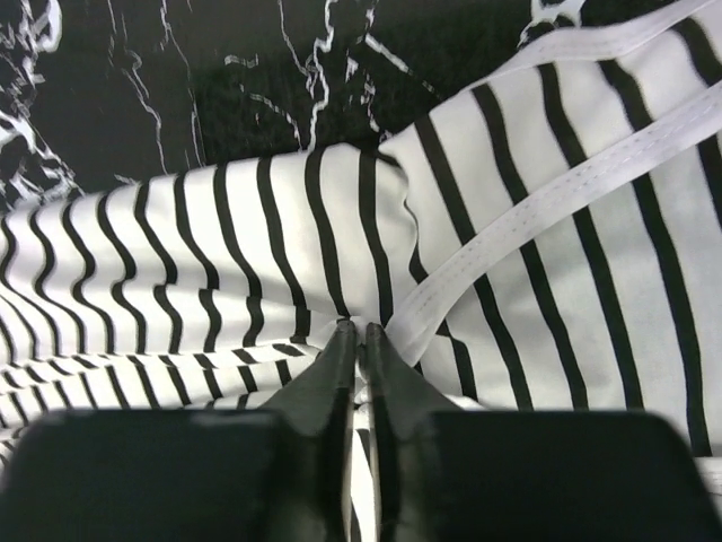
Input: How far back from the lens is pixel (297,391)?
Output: roughly 3.5 inches
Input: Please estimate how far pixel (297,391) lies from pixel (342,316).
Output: roughly 3.1 inches
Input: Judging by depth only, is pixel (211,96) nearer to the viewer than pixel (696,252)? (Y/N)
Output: N
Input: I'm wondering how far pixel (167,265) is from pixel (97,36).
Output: roughly 3.6 inches
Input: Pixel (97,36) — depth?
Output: roughly 6.6 inches
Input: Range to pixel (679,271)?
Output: roughly 5.3 inches
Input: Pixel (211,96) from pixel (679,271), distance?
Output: roughly 6.7 inches
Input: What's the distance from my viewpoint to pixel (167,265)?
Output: roughly 7.0 inches
